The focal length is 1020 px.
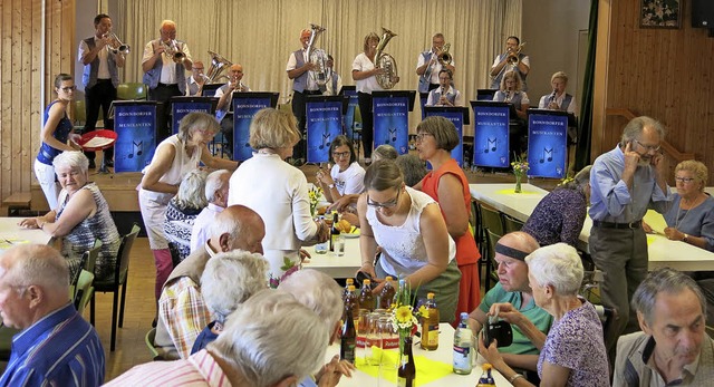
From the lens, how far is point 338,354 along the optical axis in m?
4.16

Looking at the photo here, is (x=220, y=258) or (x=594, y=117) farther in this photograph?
(x=594, y=117)

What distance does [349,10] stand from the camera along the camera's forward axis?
1711 centimetres

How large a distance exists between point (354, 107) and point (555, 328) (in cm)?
1034

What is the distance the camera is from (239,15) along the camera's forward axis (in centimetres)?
1675

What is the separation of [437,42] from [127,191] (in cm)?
497

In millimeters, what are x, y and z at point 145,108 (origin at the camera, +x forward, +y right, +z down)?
(10883, -2263, -908)

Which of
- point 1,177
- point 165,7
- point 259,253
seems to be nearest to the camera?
point 259,253

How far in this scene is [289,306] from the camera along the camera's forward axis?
7.72ft

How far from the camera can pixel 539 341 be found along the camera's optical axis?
13.9ft

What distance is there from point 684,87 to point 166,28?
6.58m

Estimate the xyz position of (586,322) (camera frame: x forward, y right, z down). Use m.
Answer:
(3.84, 0.87, 0.49)

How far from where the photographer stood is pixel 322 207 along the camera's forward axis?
7672 mm

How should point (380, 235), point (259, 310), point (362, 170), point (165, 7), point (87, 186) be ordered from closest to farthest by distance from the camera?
point (259, 310) → point (380, 235) → point (87, 186) → point (362, 170) → point (165, 7)

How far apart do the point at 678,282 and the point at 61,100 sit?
674 cm

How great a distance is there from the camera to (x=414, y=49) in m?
17.3

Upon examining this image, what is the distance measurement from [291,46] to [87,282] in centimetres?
1211

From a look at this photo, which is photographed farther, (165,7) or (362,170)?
(165,7)

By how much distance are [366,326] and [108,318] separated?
12.3ft

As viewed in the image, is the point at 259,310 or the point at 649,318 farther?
the point at 649,318

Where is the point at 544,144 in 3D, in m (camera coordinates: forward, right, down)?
(11.96, 2.21, -0.58)

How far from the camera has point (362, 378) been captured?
3.97 meters

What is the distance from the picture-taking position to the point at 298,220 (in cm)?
513
